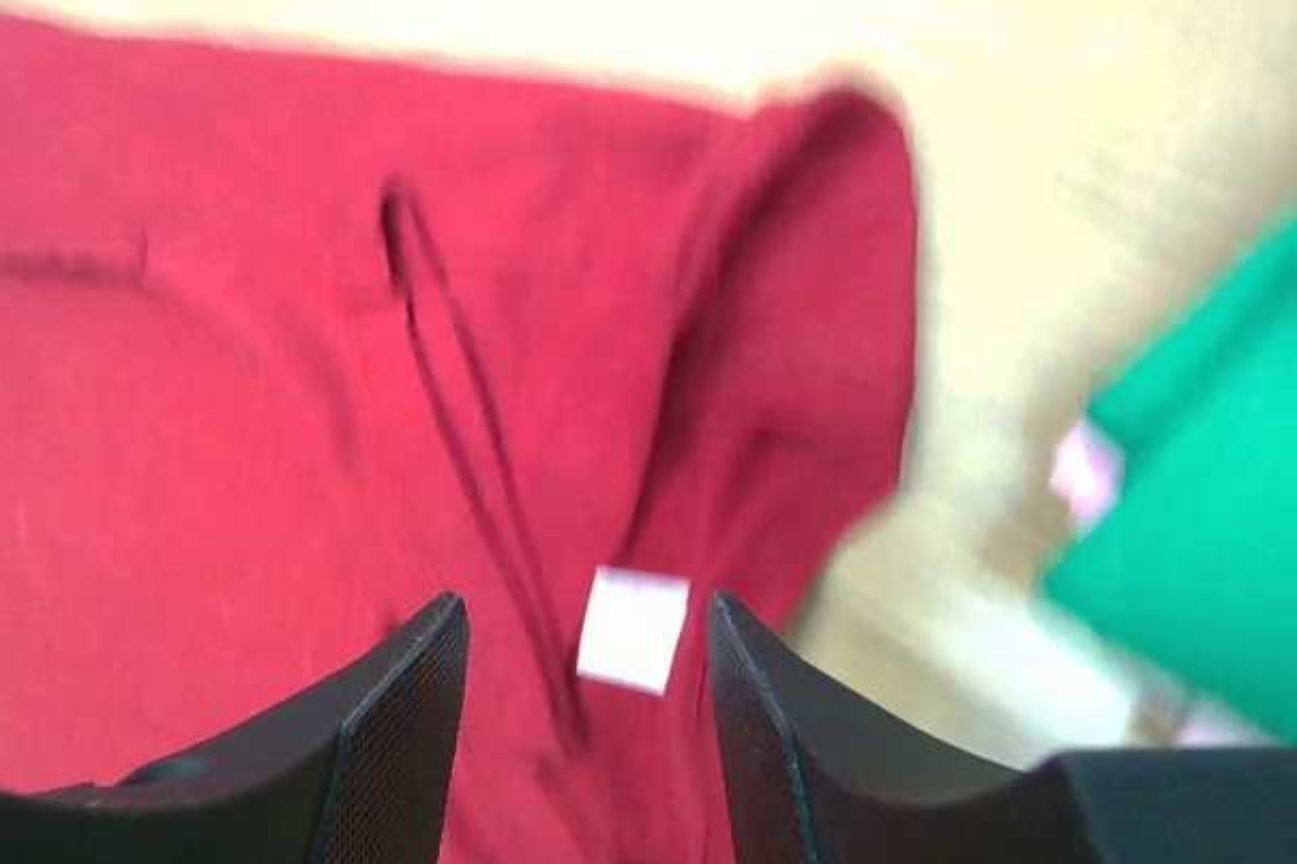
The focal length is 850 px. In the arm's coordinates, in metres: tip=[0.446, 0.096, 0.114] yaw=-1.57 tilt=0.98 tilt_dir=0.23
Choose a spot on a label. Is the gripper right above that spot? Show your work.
Label: pixel (633, 631)
Where the gripper would land: (698, 590)
Offset right in the image ~ -0.020 m
Offset up in the image ~ -0.012 m
Image right, in the arm's axes = (cos(yaw), sin(yaw)) = (cos(-1.57), sin(-1.57)) = (0.001, -1.000)
Image up, in the arm's axes = (-sin(yaw), cos(yaw)) = (1.000, 0.001)
Move = offset right * image right + offset up * image up = -0.020 * (0.001, -1.000) + (-0.012) * (1.000, 0.001) = (-0.012, 0.020) m
New position = tip + move = (0.446, 0.096) + (-0.012, 0.020) = (0.434, 0.116) m
Distance to move = sqrt((-0.012)**2 + 0.020**2) = 0.023 m
Lined up (within 0.02 m)? 0.023 >= 0.02, so no
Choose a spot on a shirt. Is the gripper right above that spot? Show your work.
Shirt: pixel (183, 453)
Where the gripper would land: (698, 590)
Offset right in the image ~ -0.189 m
Offset up in the image ~ 0.047 m
Image right, in the arm's axes = (cos(yaw), sin(yaw)) = (cos(-1.57), sin(-1.57)) = (0.001, -1.000)
Image up, in the arm's axes = (-sin(yaw), cos(yaw)) = (1.000, 0.001)
Move = offset right * image right + offset up * image up = -0.189 * (0.001, -1.000) + 0.047 * (1.000, 0.001) = (0.047, 0.189) m
New position = tip + move = (0.446, 0.096) + (0.047, 0.189) = (0.493, 0.285) m
Distance to move = sqrt(0.047**2 + 0.189**2) = 0.195 m
Lined up (within 0.02 m)? 0.195 >= 0.02, so no
